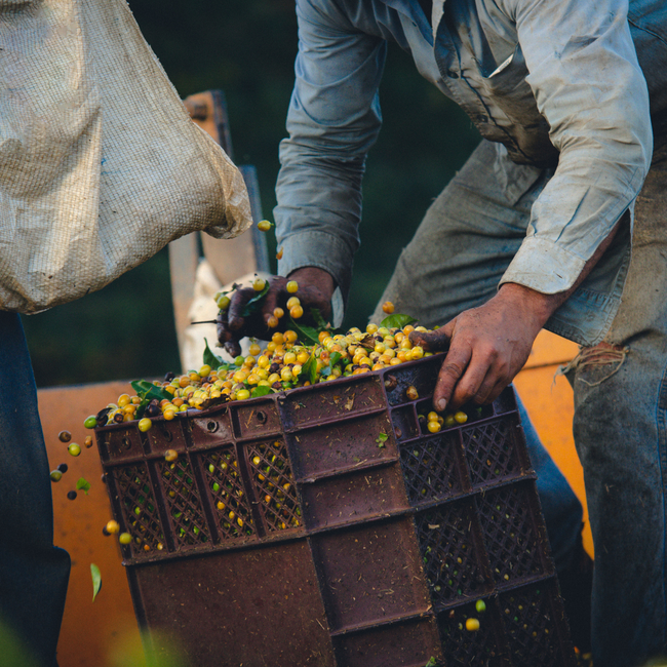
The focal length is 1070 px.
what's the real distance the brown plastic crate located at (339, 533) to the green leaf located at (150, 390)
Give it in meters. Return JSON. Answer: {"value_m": 0.33}
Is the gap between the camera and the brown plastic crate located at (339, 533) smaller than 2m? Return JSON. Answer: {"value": true}
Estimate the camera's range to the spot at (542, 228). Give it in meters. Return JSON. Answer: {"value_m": 1.34}
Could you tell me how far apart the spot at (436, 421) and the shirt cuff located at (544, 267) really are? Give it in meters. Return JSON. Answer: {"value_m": 0.24}
